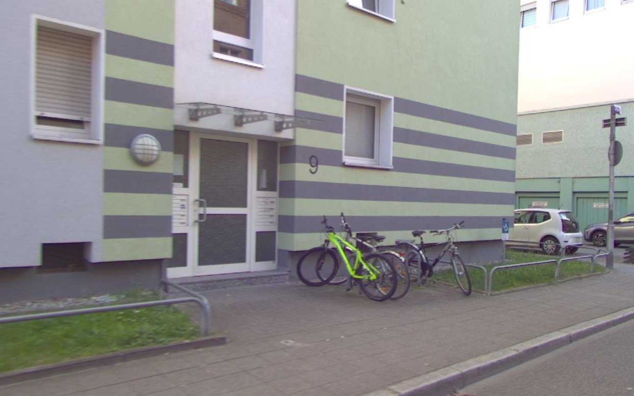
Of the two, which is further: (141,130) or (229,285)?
(229,285)

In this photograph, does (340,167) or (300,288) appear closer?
(300,288)

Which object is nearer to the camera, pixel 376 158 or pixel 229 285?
pixel 229 285

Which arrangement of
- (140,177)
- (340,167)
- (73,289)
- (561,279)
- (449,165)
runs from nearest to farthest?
(73,289)
(140,177)
(340,167)
(561,279)
(449,165)

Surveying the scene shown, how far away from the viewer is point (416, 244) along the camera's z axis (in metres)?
8.65

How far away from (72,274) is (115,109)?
6.74 feet

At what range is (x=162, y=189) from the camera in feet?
22.4

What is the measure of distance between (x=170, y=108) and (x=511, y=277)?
6.47 metres

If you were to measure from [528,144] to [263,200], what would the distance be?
871 inches

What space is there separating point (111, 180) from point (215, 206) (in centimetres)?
182

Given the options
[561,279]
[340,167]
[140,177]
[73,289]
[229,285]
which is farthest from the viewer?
[561,279]

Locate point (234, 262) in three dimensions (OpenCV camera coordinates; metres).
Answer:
(-1.32, 1.00, 8.08)

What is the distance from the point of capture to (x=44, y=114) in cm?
631

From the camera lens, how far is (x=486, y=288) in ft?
27.6

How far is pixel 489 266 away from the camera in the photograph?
32.2ft

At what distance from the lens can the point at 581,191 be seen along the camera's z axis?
81.8 ft

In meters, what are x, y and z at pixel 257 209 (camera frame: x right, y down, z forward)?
(-0.97, 0.19, 8.33)

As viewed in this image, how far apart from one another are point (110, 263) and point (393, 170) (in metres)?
5.48

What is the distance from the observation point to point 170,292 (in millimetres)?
6941

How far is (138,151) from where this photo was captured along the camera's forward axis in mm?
6561

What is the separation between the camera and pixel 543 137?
2620cm

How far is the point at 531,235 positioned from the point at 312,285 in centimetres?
1144

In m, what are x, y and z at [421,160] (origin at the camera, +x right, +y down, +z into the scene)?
(2.15, -0.74, 10.35)
